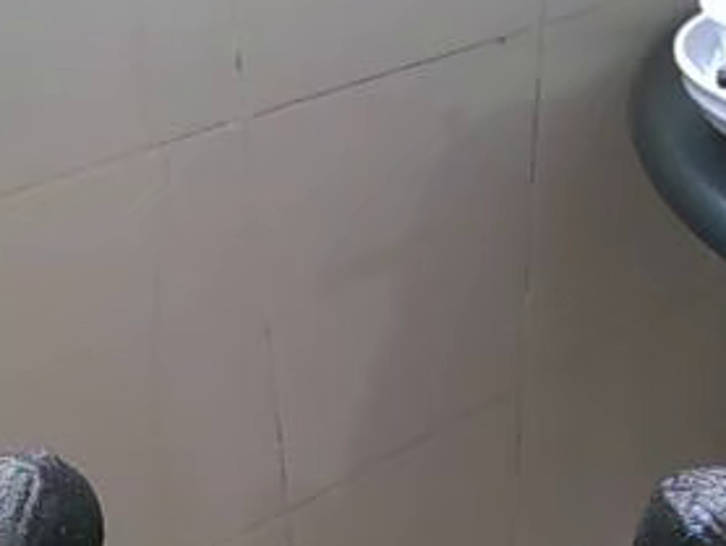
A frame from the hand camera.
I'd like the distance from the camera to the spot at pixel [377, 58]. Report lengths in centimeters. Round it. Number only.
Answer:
53
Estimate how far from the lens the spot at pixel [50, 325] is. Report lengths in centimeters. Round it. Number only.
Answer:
46
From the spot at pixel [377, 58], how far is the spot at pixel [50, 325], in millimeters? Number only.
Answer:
200
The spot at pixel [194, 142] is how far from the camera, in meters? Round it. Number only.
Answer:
0.48
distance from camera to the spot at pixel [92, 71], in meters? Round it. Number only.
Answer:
0.43
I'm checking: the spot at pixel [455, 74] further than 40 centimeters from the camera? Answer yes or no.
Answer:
Yes.
